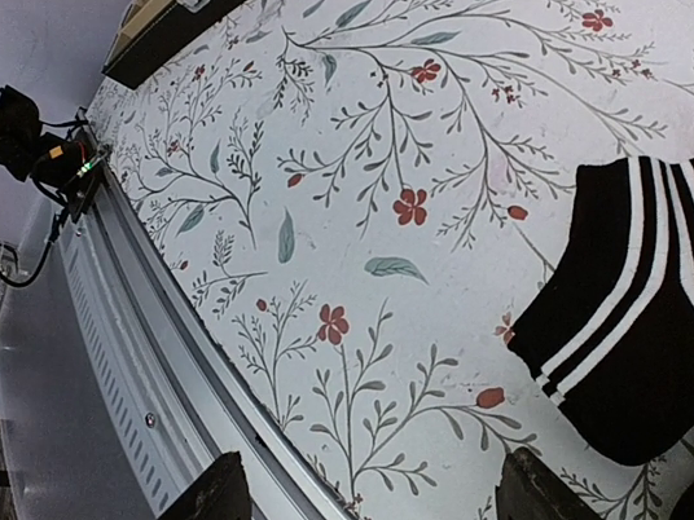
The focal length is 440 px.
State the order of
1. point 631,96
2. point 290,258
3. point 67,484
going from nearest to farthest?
point 631,96
point 290,258
point 67,484

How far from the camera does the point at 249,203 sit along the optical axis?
0.850 feet

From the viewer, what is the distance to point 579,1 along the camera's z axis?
0.16 metres

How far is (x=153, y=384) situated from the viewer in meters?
0.27

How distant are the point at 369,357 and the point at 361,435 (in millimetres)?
33

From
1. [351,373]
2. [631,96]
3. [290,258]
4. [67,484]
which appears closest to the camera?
[631,96]

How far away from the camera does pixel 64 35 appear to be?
1.824 feet

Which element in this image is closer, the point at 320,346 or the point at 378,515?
the point at 378,515

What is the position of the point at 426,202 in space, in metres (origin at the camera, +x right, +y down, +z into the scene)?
(0.034, -0.025, 0.186)

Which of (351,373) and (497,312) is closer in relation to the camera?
(497,312)

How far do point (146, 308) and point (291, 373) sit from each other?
0.16 metres

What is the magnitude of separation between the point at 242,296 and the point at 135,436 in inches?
5.69

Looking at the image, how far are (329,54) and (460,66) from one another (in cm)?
9.7

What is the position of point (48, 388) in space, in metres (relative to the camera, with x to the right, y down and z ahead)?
(-0.336, 0.145, 0.405)

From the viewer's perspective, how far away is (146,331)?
0.29 metres

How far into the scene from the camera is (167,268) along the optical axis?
29.8 centimetres

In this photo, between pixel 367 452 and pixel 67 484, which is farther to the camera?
pixel 67 484

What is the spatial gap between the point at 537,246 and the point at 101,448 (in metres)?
0.35

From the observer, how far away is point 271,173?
0.25 meters

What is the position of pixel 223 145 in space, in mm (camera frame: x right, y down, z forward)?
(-87, -80, 296)

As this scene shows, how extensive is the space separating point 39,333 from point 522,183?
0.56 m

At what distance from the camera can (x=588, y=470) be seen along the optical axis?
120 millimetres

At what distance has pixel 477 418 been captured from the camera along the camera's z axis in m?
0.15
